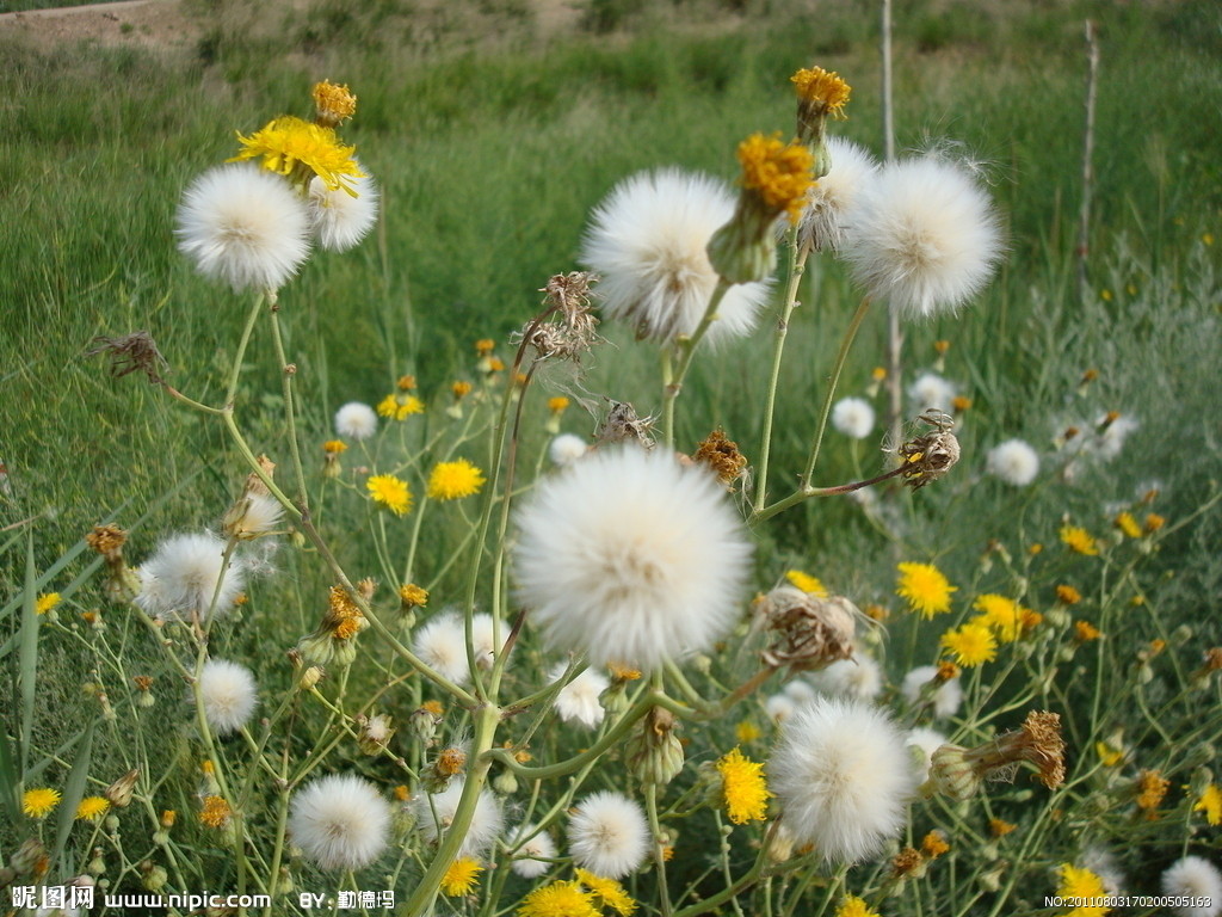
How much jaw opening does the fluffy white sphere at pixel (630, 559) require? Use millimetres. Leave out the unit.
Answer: 41
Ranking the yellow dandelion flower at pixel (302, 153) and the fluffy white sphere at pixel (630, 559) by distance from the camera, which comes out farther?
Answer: yellow dandelion flower
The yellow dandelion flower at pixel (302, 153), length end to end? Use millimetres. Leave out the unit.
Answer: 32
